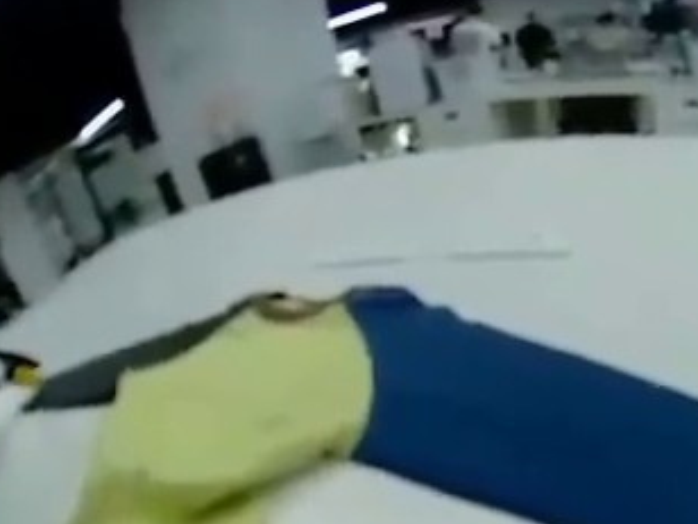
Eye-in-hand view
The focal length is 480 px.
Input: In this image, is the surface at [304, 273] over 0.29 metres away from the camera? Return a boolean.
Output: True
Input: How much distance separates the camera from the surface at [343, 218] (m)? Round it.
Output: 0.76 metres.
Input: Work out how far the surface at [415, 316] is from the camera's viewpoint. [m] Round it.
Output: 0.38 metres.
Input: Determine whether the surface at [504, 395] is positioned at a distance of less than 0.7 metres from the camera. Return a boolean.
Output: True
